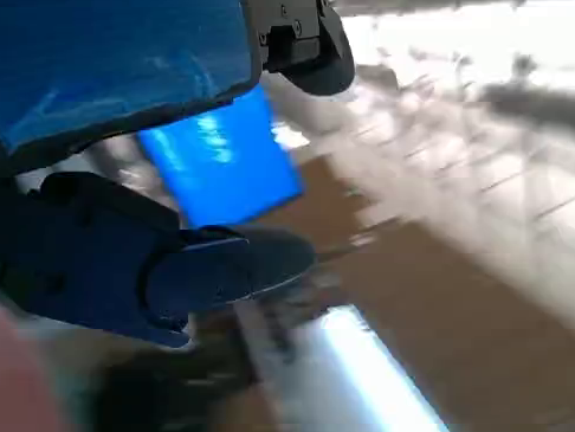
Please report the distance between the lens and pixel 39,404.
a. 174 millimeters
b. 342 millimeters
b
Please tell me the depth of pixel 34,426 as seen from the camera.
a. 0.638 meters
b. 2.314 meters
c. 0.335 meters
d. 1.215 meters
c
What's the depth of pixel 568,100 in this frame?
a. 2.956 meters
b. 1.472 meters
a
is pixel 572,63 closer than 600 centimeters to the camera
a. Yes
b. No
a
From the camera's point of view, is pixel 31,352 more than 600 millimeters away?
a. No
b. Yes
a
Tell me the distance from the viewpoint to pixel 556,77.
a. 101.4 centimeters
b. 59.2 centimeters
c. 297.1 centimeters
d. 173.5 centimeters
c
